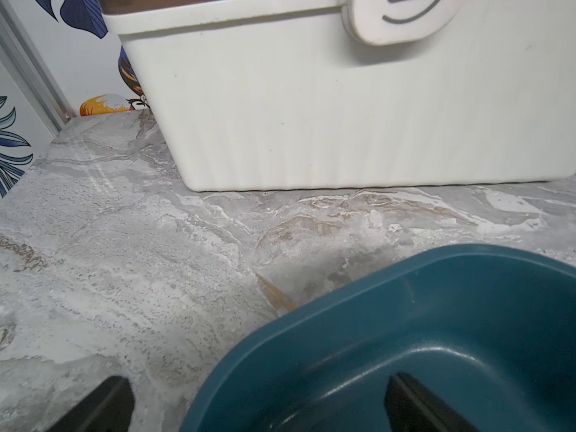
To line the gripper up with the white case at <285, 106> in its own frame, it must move eight centimetres up.
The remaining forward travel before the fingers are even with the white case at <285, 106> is thirteen centimetres.
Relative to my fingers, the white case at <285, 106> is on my right.
